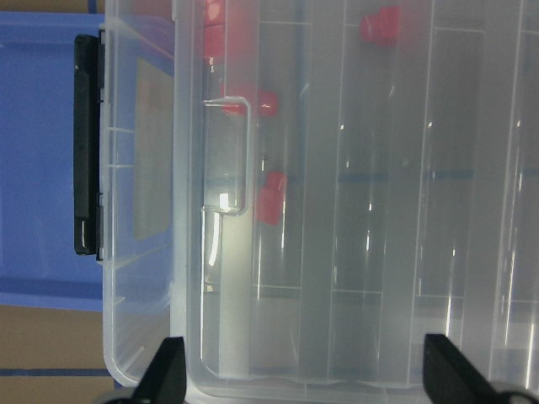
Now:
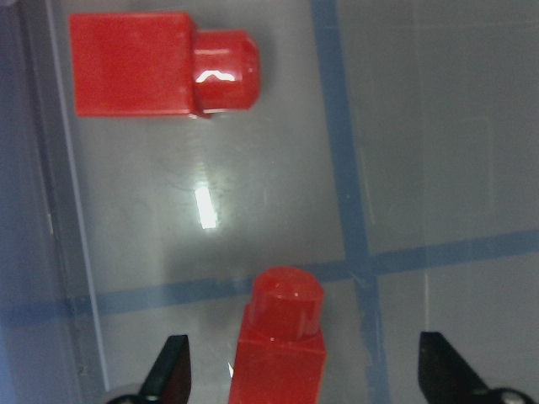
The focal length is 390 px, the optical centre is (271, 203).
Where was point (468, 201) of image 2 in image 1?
[345, 160]
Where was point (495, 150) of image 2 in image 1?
[356, 142]
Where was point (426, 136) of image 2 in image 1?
[332, 134]
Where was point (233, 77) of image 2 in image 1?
[268, 106]
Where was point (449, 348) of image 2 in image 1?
on the gripper
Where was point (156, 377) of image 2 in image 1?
on the gripper
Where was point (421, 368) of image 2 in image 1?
on the gripper
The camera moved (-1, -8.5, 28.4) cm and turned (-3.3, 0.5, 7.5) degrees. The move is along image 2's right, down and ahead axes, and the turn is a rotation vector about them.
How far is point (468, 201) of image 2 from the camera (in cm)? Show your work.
Match in image 1: (345, 160)
Lens distortion: small
With the camera's turn undone = (345, 160) rotated by (3.3, -0.5, -7.5) degrees = (334, 128)
Shift in x = 334 - 468 = -134 px
Pixels from centre = 334 - 271 = 63 px
Depth = (focal length * move right - pixels from centre * move ahead) / shift = (390 * (-1) - 63 * 28.4) / (-134) = (-390 - 1789.2) / (-134) = -2179.2 / (-134) = 16.3 cm
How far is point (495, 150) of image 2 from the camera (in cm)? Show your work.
Match in image 1: (356, 142)
Lens distortion: small
With the camera's turn undone = (356, 142) rotated by (3.3, -0.5, -7.5) degrees = (343, 108)
Shift in x = 343 - 495 = -152 px
Pixels from centre = 343 - 271 = 72 px
Depth = (focal length * move right - pixels from centre * move ahead) / shift = (390 * (-1) - 72 * 28.4) / (-152) = (-390 - 2044.8) / (-152) = -2434.8 / (-152) = 16.0 cm
